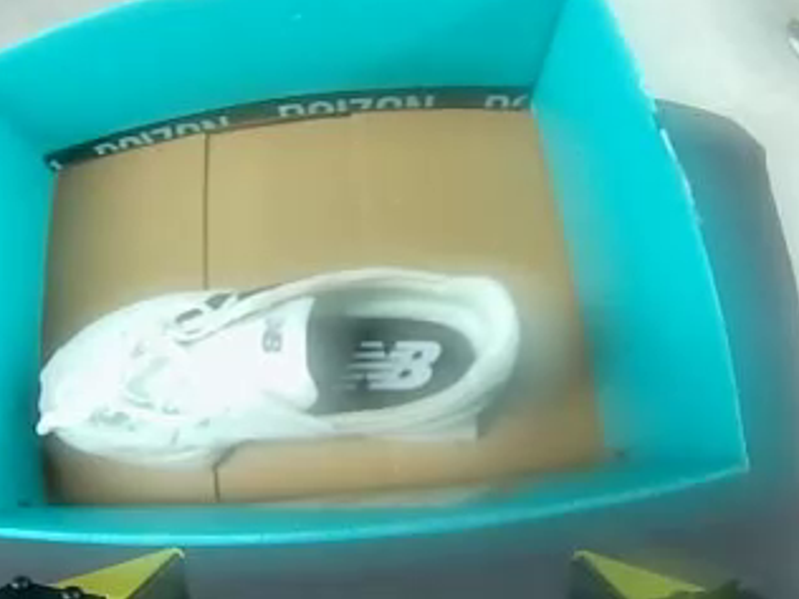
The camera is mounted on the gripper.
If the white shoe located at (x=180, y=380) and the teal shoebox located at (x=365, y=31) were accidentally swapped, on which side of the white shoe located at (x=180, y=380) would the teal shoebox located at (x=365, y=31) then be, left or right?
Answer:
Left.
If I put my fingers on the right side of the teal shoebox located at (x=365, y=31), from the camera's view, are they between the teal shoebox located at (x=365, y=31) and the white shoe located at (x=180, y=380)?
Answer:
No.
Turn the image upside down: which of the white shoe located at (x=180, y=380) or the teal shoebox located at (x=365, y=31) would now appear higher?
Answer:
The white shoe.
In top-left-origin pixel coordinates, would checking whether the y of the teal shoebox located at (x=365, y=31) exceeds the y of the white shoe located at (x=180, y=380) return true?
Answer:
No.
